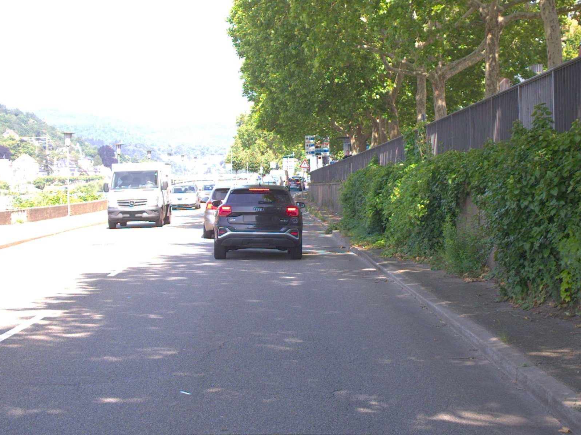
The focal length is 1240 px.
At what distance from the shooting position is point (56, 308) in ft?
49.6

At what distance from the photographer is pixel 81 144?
61976 millimetres

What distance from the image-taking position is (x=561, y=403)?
8.36 m

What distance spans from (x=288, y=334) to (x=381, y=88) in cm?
4768

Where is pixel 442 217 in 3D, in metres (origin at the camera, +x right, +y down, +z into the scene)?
(2.61, 0.00, 21.37)

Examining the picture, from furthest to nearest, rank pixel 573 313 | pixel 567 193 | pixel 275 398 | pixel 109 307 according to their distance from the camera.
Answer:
1. pixel 109 307
2. pixel 573 313
3. pixel 567 193
4. pixel 275 398

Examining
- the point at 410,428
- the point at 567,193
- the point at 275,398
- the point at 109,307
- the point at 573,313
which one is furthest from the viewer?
the point at 109,307

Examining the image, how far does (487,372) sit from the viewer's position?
10.3 meters

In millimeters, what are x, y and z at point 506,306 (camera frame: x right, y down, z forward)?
(2425, 1000, 14004)

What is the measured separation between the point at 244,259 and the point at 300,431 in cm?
1700

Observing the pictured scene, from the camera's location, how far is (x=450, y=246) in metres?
21.5

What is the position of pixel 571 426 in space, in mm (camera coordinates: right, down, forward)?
(1824, 1349, 8099)

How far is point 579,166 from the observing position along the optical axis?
11.1m

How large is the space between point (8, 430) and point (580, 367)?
440 cm

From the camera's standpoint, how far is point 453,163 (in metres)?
20.5

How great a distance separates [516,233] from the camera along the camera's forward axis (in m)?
13.5

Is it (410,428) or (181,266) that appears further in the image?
(181,266)

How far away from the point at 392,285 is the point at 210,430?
10.7m

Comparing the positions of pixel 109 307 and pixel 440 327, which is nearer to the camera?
pixel 440 327

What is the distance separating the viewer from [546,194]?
12.4m

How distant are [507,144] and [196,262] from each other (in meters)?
8.32

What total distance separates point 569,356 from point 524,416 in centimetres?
171

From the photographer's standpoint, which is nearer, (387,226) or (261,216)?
(261,216)
